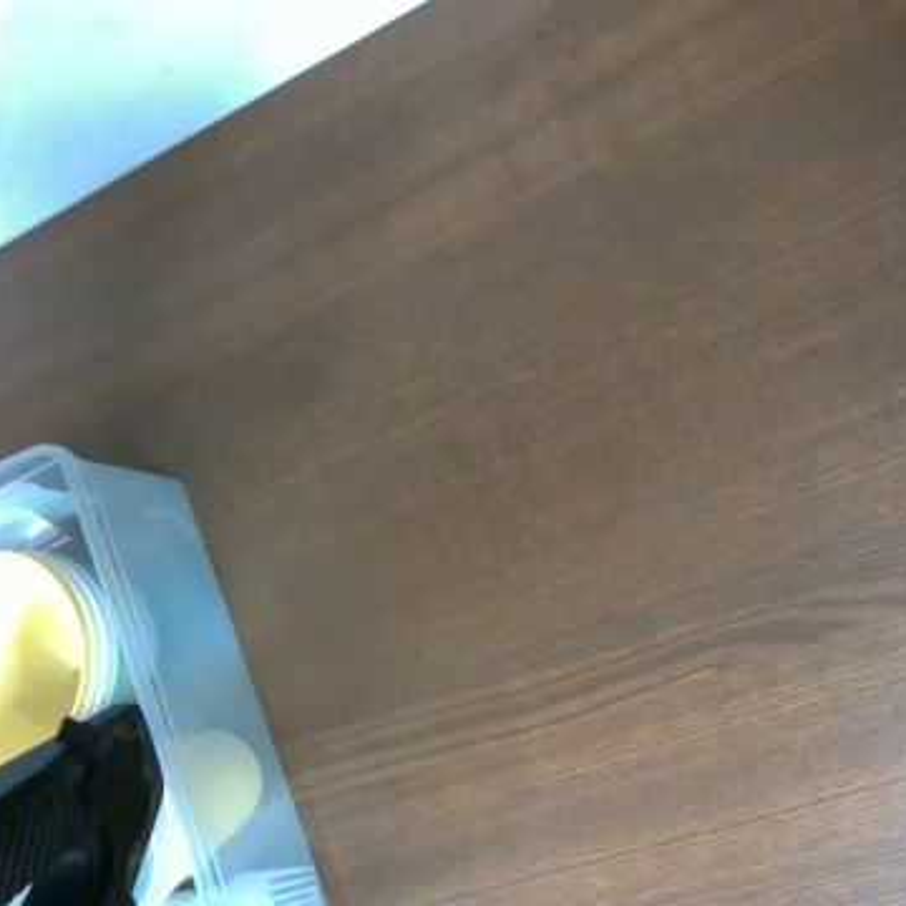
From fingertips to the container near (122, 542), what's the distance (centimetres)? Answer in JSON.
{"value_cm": 39.5}
